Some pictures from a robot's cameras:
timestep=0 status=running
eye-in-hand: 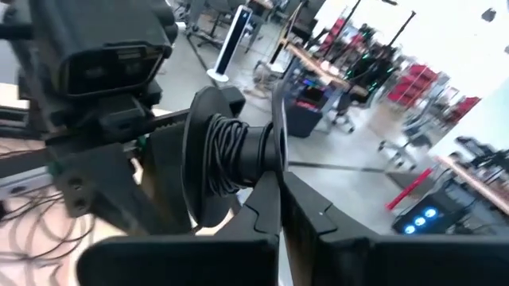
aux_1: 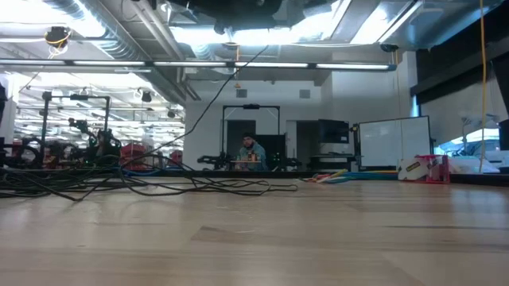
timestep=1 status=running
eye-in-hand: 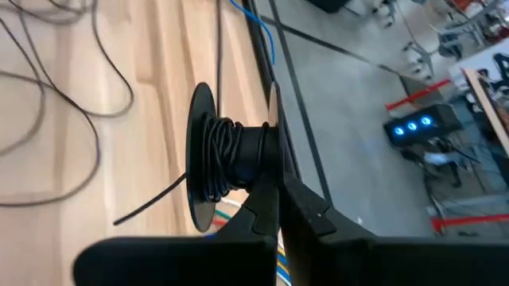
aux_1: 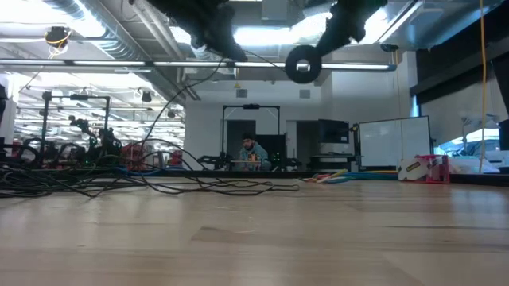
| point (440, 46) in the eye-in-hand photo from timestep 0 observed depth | 4.6 meters |
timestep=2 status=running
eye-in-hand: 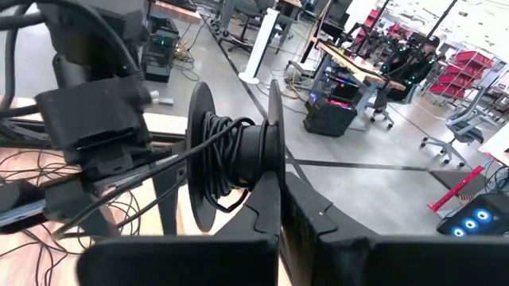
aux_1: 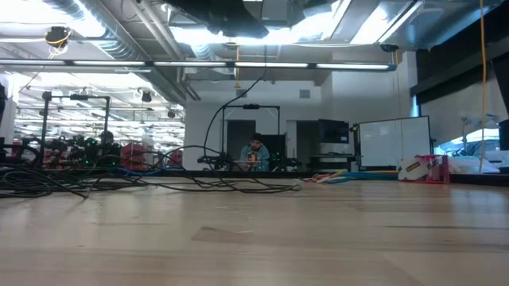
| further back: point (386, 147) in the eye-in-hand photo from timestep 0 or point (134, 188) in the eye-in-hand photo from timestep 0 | Point (386, 147) in the eye-in-hand photo from timestep 0 |
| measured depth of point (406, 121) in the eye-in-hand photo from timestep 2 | 4.6 meters |
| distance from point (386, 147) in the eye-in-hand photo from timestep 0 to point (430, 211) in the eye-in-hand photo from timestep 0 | 2.3 meters |
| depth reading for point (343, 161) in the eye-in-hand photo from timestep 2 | 2.7 meters |
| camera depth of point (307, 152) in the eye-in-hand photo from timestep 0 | 2.9 meters |
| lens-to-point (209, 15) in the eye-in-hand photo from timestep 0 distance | 4.6 meters |
